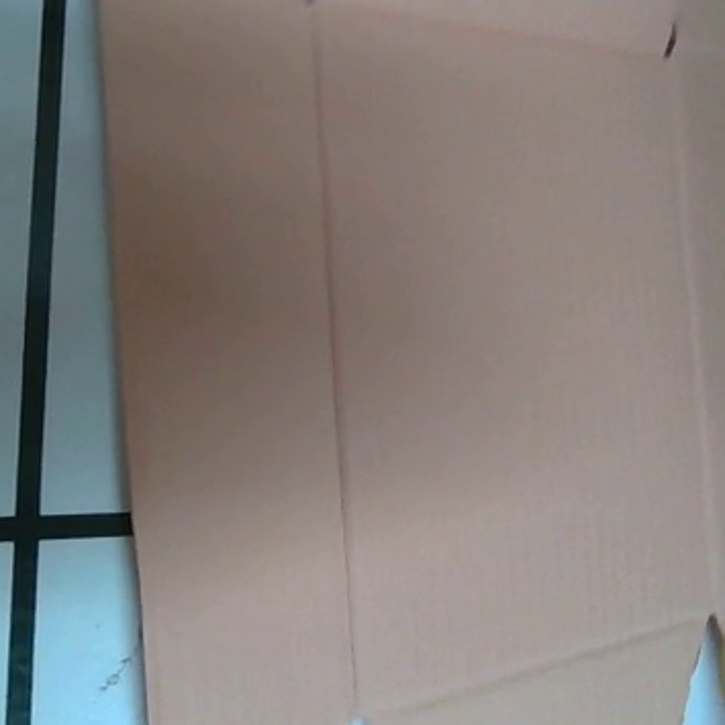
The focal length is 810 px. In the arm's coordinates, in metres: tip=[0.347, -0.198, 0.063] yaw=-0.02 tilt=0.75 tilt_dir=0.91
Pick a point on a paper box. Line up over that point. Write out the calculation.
Paper box: at (536, 262)
Spot straight below the gripper: (169, 566)
Gap right in the image: about 0.085 m
Gap up in the image: about 0.063 m
Image right, in the arm's axes = (cos(yaw), sin(yaw)) = (cos(-0.02), sin(-0.02)) = (1.000, -0.020)
Image up, in the arm's axes = (-sin(yaw), cos(yaw)) = (0.020, 1.000)
Move = gap right * image right + gap up * image up = 0.085 * (1.000, -0.020) + 0.063 * (0.020, 1.000) = (0.086, 0.061) m
Target = tip + move = (0.347, -0.198) + (0.086, 0.061) = (0.433, -0.137) m
Length of the move = sqrt(0.086^2 + 0.061^2) = 0.105 m
Already lined up (within 0.02 m)? 0.105 >= 0.02, so no
